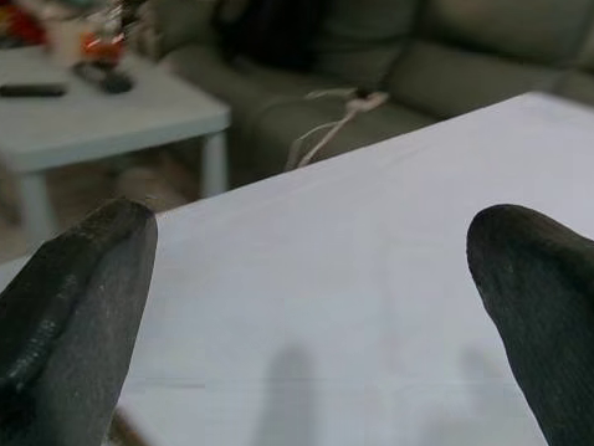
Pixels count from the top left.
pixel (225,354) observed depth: 220 millimetres
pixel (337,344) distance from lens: 234 millimetres
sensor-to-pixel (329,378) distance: 218 millimetres
